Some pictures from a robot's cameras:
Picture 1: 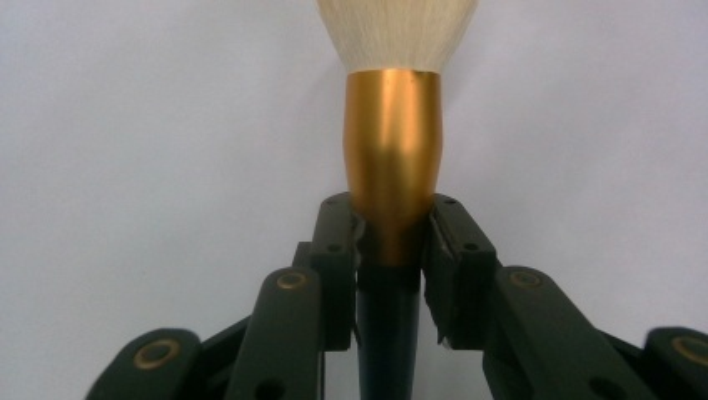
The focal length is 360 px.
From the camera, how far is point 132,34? 13.3 centimeters from the camera.
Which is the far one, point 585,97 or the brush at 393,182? point 585,97
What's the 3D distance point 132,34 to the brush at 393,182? They're about 12.2 centimeters apart.
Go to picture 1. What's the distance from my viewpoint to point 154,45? 13.4 centimeters or so.
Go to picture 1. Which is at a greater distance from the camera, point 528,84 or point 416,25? Point 528,84 lies farther out.
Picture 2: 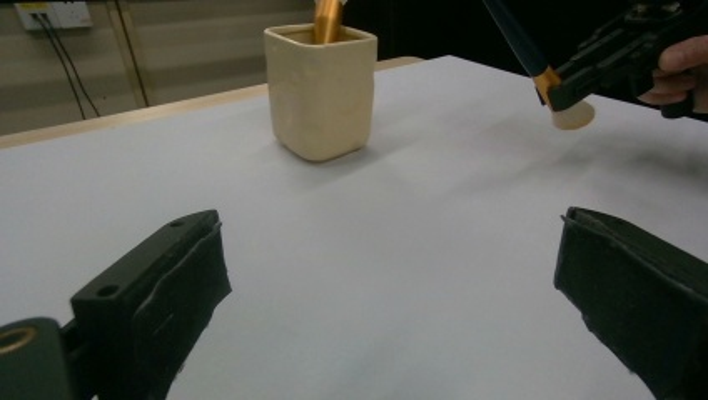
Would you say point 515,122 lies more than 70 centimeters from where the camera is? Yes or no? No
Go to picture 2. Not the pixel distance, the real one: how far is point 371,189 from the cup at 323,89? I'd say 9.3 centimeters.
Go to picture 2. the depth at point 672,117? Maybe 34.5 centimeters.
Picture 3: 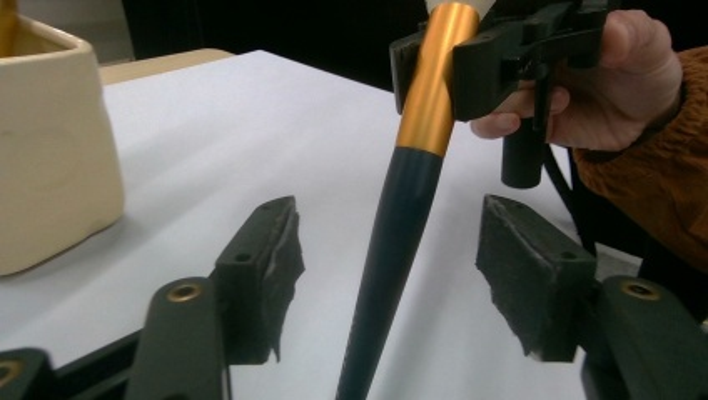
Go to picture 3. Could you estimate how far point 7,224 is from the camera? That's 16.8 centimeters.
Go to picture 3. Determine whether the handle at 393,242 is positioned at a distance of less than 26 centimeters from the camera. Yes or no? Yes
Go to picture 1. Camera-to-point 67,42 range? Somewhere near 13.1 centimeters.
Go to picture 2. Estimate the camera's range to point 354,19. Roughly 142.0 centimeters.
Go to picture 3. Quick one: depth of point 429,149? Estimated at 11.2 centimeters.
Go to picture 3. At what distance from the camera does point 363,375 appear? Close to 12.2 centimeters.
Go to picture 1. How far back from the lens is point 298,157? About 13.6 centimeters from the camera.
